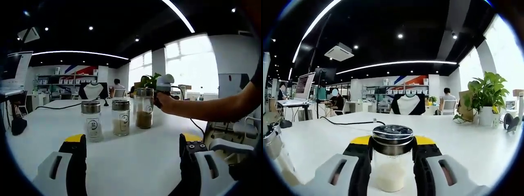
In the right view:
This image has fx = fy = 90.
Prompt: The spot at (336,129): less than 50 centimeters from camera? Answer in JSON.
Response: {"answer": true}

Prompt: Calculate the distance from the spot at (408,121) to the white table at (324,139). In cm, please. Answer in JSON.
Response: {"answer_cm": 57.4}

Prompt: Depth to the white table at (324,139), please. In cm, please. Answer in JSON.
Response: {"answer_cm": 22.6}

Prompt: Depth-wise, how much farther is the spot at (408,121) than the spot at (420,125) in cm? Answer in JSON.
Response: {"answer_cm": 13.8}

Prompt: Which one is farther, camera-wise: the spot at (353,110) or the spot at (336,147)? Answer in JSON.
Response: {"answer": "spot at (353,110)"}

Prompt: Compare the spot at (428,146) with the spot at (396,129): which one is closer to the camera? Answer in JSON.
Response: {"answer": "spot at (428,146)"}

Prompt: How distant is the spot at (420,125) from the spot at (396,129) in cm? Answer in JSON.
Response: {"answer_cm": 46.0}

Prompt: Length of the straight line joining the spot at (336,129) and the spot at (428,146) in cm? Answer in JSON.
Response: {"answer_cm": 43.5}

